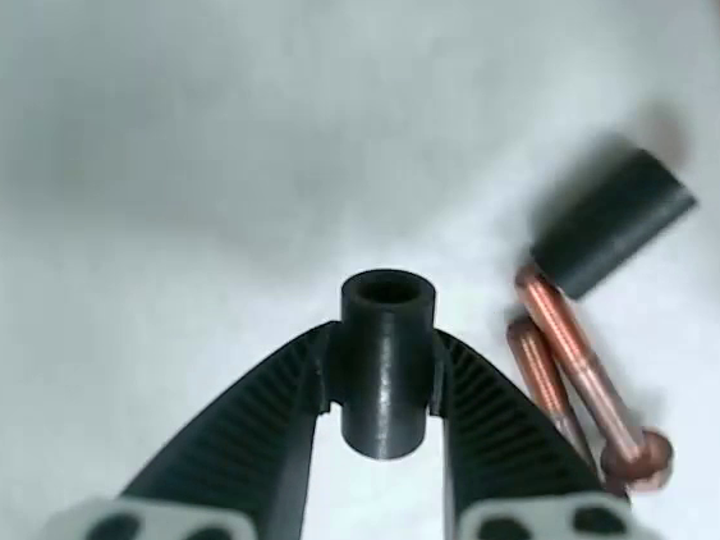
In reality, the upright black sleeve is 24 millimetres wide.
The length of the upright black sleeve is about 41 millimetres.
